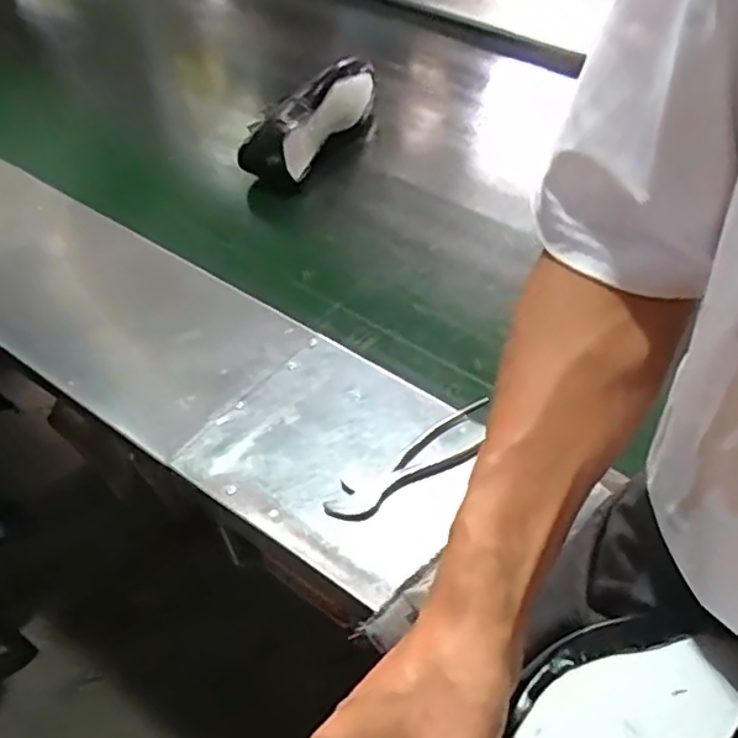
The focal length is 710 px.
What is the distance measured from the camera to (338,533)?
64.2 cm

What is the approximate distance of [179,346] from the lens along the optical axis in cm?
82.0

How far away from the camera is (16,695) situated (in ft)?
4.074

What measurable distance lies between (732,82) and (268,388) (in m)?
0.553

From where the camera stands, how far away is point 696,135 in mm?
303

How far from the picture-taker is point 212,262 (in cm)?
99.1

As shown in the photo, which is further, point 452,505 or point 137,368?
point 137,368

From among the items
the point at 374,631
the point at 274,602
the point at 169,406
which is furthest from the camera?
the point at 274,602

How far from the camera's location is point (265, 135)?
3.302 feet

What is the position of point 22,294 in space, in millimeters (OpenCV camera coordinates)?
(-530, -106, 1163)

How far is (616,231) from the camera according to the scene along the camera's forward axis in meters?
0.355

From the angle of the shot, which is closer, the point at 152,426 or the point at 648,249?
the point at 648,249

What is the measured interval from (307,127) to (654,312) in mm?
786

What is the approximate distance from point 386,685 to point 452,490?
1.325ft

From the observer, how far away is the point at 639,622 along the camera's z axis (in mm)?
353

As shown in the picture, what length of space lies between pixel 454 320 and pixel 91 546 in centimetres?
93.1

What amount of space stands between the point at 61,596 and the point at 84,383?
735mm

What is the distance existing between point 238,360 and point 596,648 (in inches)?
21.17

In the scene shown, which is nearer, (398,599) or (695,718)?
(695,718)

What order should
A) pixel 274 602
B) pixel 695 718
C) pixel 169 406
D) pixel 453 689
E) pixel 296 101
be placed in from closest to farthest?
pixel 453 689
pixel 695 718
pixel 169 406
pixel 296 101
pixel 274 602

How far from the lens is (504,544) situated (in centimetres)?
30.6

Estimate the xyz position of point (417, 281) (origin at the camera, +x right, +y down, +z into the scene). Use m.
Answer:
(0.063, -0.102, 0.899)

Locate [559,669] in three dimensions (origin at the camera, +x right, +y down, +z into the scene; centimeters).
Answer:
(9.3, 14.6, 32.4)
